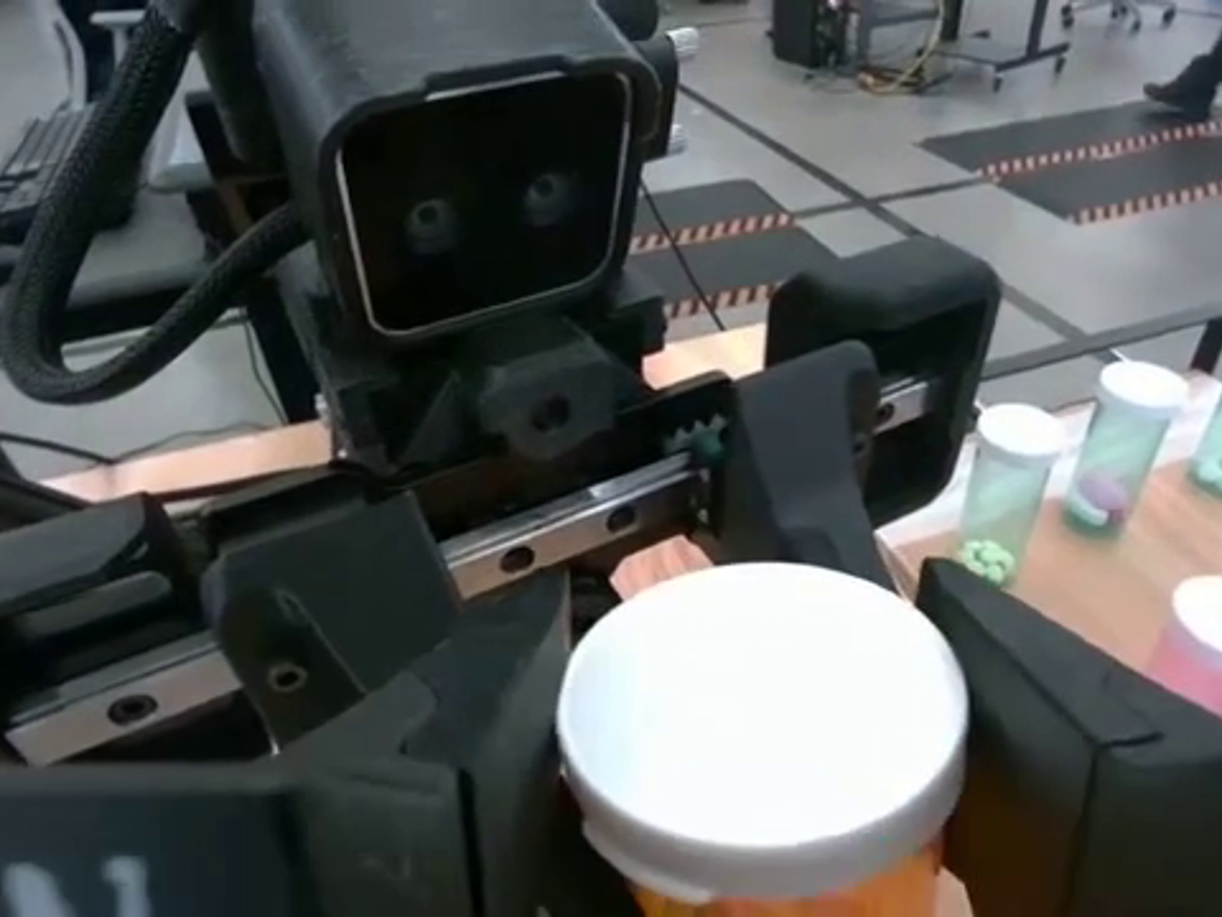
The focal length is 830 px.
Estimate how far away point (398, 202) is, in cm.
11.3
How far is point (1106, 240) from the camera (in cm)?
244.6
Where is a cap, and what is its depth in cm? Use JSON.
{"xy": [762, 701], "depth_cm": 8.0}
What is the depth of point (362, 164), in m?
0.11
